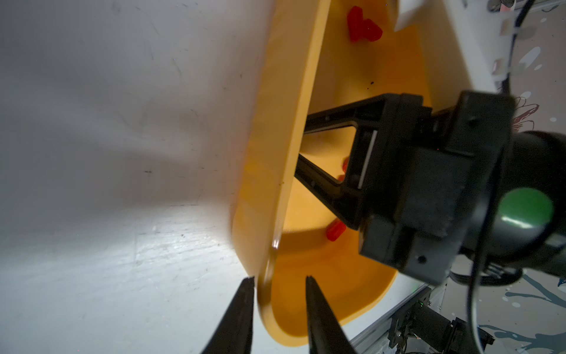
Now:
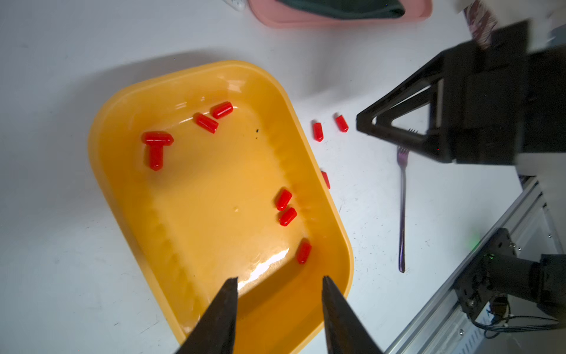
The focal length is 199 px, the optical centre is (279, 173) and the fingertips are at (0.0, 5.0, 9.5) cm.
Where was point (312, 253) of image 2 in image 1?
[342, 235]
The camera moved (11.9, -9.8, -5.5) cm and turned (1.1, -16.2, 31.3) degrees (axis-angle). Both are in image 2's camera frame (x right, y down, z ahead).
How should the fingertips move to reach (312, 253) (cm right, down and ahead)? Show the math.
In image 1: (342, 235)
Lens distortion: small
Corrected for the turn = (342, 235) rotated by (-1.1, 16.2, -31.3) degrees = (440, 184)
Disparity in x = 440 − 312 = 128 px
Pixels from centre = 440 − 279 = 161 px
Depth = (focal length × move right − pixels from centre × move ahead) / disparity = (199 × 11.9 − 161 × (-5.5)) / 128 = (2368.1 − (-885.5)) / 128 = 3253.6 / 128 = 25.4 cm
Right of the camera ≈ 4.2 cm
Down from the camera ≈ 9.7 cm
Offset = (right, down, depth) − fingertips = (4.2, 9.7, 25.4) − (0.0, 5.0, 9.5) = (4.2, 4.7, 15.9) cm
Between the fingers? no
